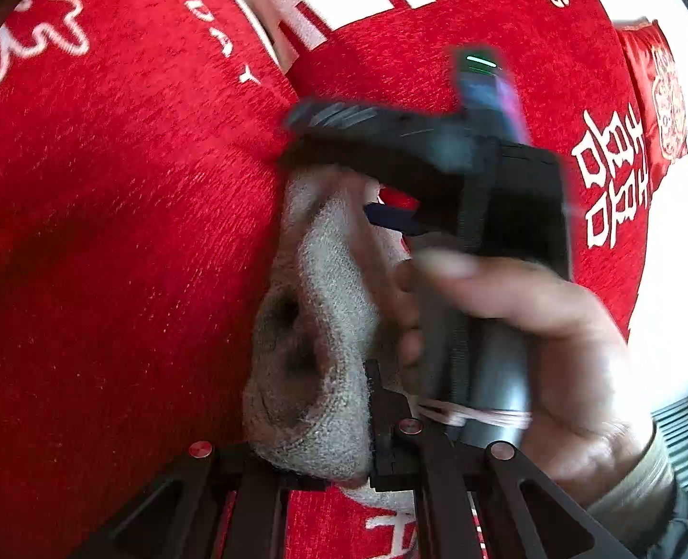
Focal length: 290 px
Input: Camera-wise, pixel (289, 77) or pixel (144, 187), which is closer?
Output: pixel (144, 187)
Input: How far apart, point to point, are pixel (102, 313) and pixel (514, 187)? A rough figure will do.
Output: 133 mm
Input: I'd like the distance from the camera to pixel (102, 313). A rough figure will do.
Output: 68 mm
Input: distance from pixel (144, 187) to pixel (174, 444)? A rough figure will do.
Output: 97 mm
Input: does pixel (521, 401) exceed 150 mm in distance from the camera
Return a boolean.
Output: false
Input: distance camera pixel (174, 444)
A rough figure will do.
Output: 69 mm
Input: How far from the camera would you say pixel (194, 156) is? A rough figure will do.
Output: 127 mm
